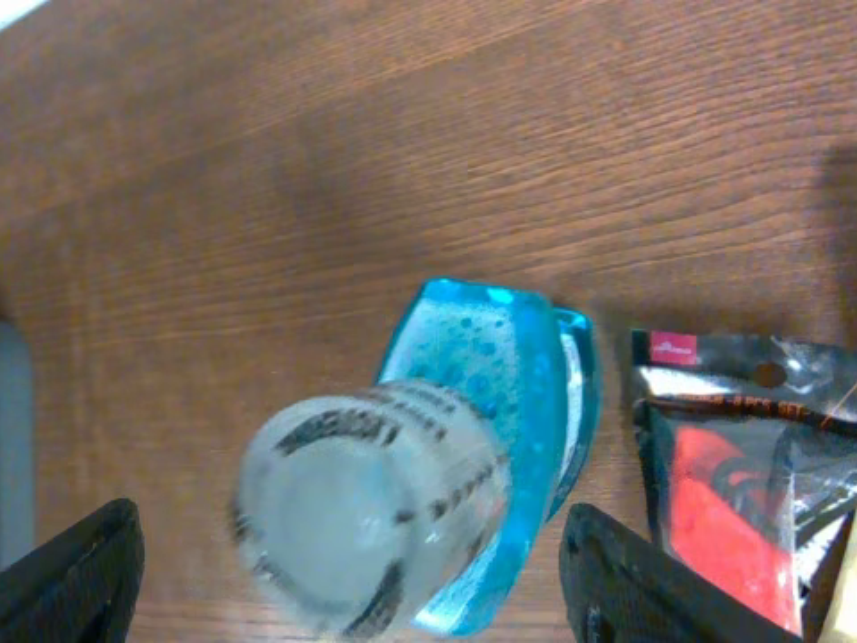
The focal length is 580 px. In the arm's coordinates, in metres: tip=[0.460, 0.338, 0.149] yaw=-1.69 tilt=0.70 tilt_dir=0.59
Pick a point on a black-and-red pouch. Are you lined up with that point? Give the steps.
Black-and-red pouch: at (779, 420)
Where the gripper would land if lowered vertically: (537, 437)
Gap right in the image ≈ 0.076 m
Gap up in the image ≈ 0.012 m
Image right, in the arm's axes = (cos(yaw), sin(yaw)) = (cos(-1.69), sin(-1.69)) = (-0.119, -0.993)
Image up, in the arm's axes = (-sin(yaw), cos(yaw)) = (0.993, -0.119)
Move = gap right × image right + gap up × image up = 0.076 × (-0.119, -0.993) + 0.012 × (0.993, -0.119) = (0.003, -0.077) m
Target = tip + move = (0.460, 0.338) + (0.003, -0.077) = (0.463, 0.261) m
Length of the move = √(0.003² + (-0.077)²) = 0.077 m
Lined up (within 0.02 m)? 0.077 ≥ 0.02, so no
